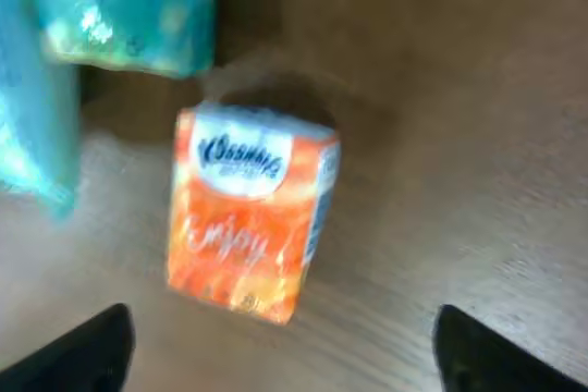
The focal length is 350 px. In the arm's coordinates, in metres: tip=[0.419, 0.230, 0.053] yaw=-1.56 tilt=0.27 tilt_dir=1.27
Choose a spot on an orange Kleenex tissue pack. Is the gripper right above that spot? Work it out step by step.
Orange Kleenex tissue pack: at (250, 212)
Where the gripper would land: (303, 262)
Error right in the picture ≈ -0.018 m
Error up in the picture ≈ 0.018 m
Picture right, in the arm's axes = (cos(yaw), sin(yaw)) = (cos(-1.56), sin(-1.56)) = (0.011, -1.000)
Picture up, in the arm's axes = (-sin(yaw), cos(yaw)) = (1.000, 0.011)
Move = error right * picture right + error up * picture up = -0.018 * (0.011, -1.000) + 0.018 * (1.000, 0.011) = (0.018, 0.018) m
New position = tip + move = (0.419, 0.230) + (0.018, 0.018) = (0.437, 0.248) m
Length of the move = sqrt(0.018^2 + 0.018^2) = 0.025 m
Lined up (within 0.02 m)? 0.025 >= 0.02, so no
